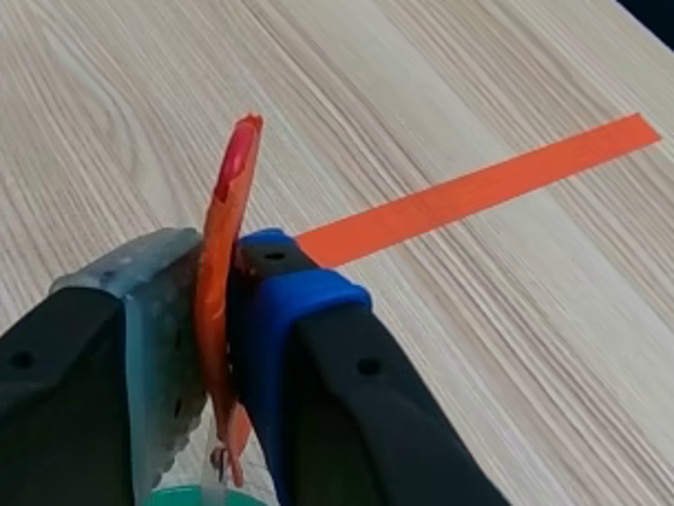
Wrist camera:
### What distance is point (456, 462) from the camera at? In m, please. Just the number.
0.073

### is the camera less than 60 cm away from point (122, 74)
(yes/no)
Yes.

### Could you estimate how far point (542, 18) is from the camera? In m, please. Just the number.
0.484

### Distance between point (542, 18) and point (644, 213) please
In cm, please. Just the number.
13.9

